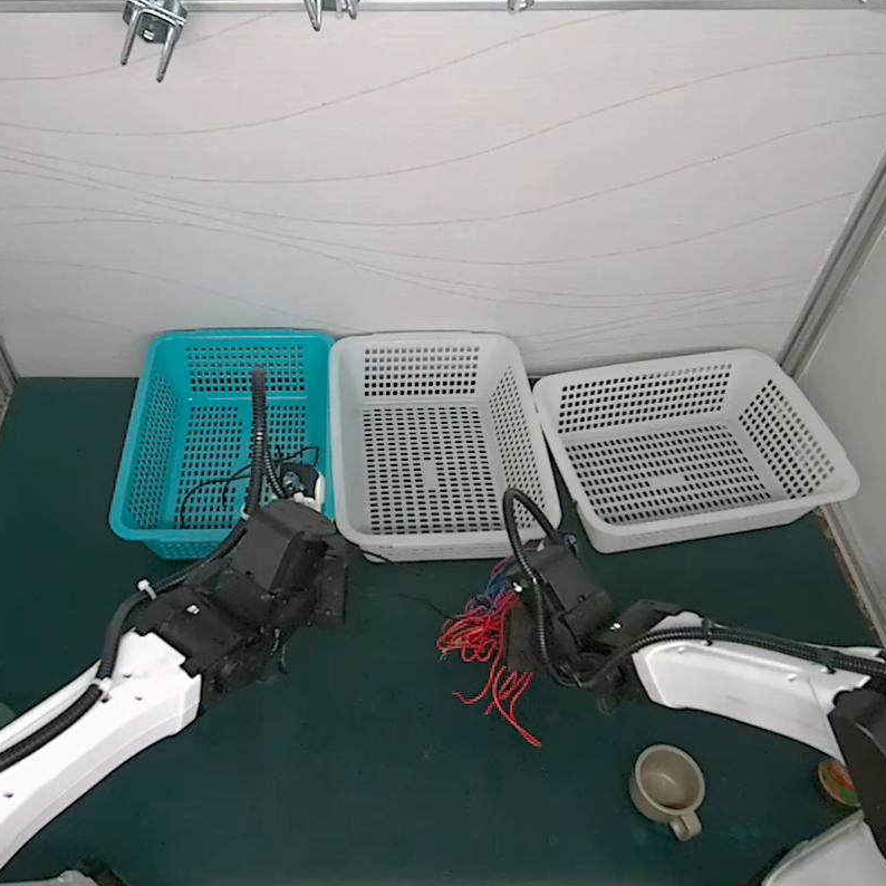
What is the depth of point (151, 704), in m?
0.519
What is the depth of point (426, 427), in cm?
84.3
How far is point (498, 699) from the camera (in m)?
0.885
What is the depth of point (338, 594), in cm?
73.5
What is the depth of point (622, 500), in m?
1.020
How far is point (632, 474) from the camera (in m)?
1.045
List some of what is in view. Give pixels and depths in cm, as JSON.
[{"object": "olive ceramic cup", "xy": [667, 783], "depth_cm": 85.6}]
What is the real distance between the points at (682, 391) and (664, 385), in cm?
3.1
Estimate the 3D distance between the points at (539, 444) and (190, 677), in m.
0.623
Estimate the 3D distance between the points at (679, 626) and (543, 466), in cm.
38.9
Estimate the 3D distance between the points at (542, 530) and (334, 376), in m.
0.396
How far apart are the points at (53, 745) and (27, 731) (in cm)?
1.8
